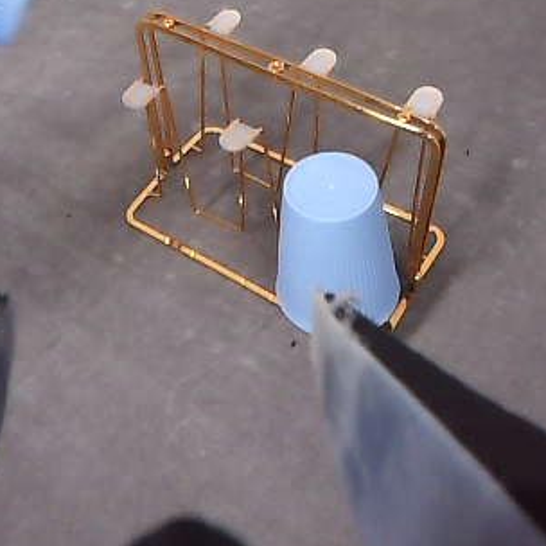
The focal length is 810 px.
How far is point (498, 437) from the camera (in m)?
0.09
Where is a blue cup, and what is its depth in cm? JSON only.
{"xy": [334, 248], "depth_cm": 47.0}
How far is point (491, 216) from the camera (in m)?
0.63
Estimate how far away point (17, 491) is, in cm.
51.8
